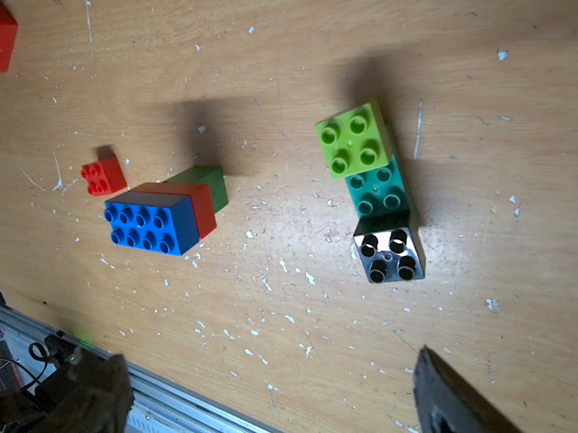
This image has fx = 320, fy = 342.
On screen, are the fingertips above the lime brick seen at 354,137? no
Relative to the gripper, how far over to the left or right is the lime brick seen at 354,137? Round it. 2 in to the right
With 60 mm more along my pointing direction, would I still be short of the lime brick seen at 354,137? yes
